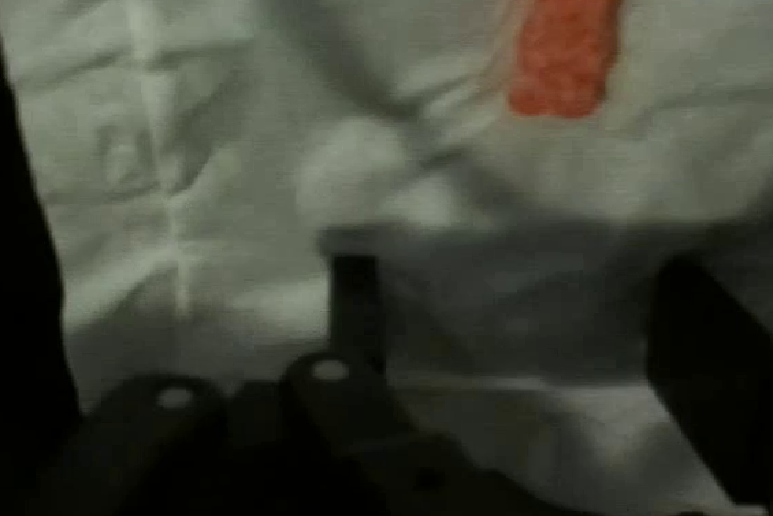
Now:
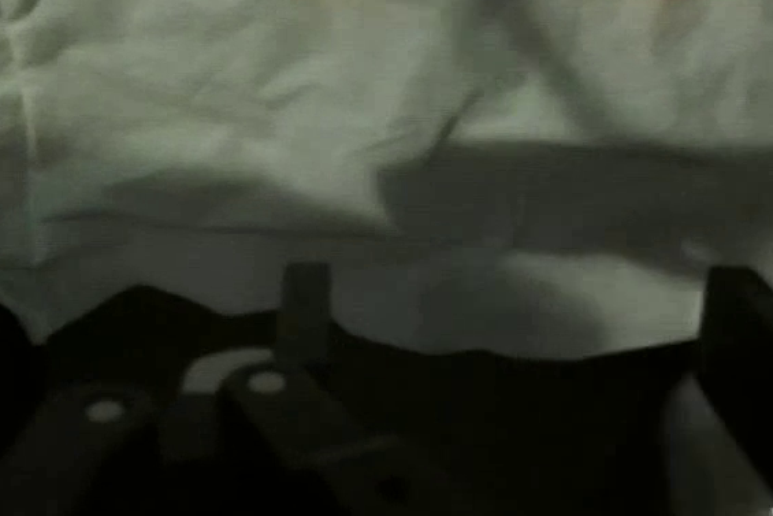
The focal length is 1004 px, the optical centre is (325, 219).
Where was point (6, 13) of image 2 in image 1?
[165, 185]
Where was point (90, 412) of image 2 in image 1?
on the gripper
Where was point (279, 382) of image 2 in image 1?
on the gripper
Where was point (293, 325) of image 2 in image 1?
on the gripper
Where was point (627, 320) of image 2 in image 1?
out of view
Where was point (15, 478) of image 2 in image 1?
on the gripper
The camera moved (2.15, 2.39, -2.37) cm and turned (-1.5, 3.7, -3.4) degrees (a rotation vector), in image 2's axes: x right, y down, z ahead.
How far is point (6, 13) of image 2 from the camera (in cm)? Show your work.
In image 1: (165, 185)
Lens distortion: small
With the camera's turn undone = (165, 185) rotated by (1.5, -3.7, 3.4) degrees = (101, 147)
Shift in y = 147 − 13 = 134 px
Pixels from centre = 147 − 219 = -72 px
Depth = (focal length × move down − pixels from centre × move ahead) / shift = (1004 × 2.39 − (-72) × (-2.37)) / 134 = (2399.56 − 170.64) / 134 = 2228.92 / 134 = 16.6 cm
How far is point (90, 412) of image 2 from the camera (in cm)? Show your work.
In image 1: it moves with the camera, so can't triangulate
Depth by eye ≈ 11.4 cm
